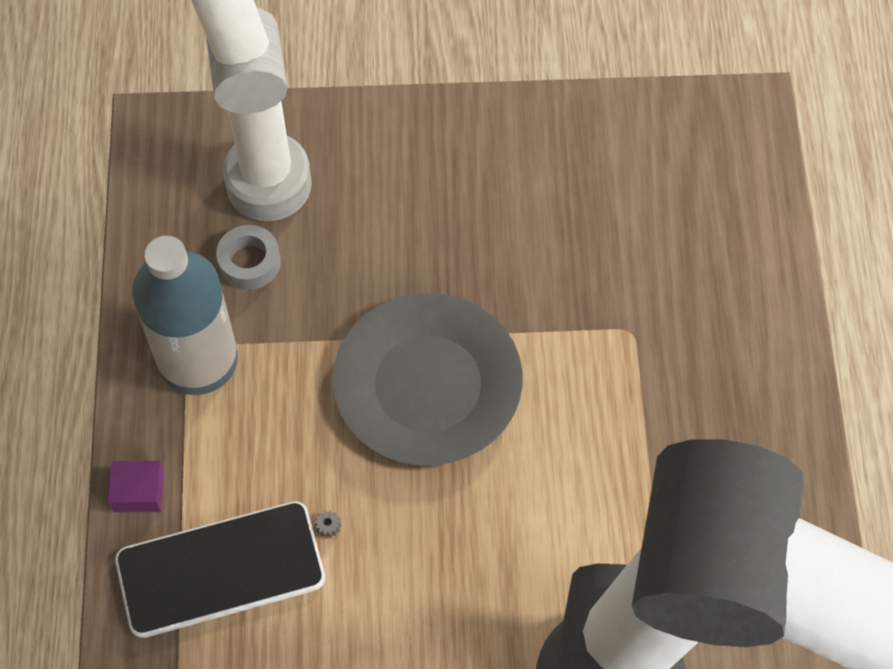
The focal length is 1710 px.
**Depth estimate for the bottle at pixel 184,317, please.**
1.30 metres.

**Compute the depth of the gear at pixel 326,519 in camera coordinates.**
1.36 metres.

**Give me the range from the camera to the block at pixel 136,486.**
1.35 metres.

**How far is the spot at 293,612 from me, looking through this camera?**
1.33 metres.

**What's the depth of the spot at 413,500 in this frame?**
1.37 metres.

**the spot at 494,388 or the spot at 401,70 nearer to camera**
The spot at 494,388.

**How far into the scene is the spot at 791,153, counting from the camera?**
1.52 metres.

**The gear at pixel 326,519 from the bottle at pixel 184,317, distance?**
0.20 metres.

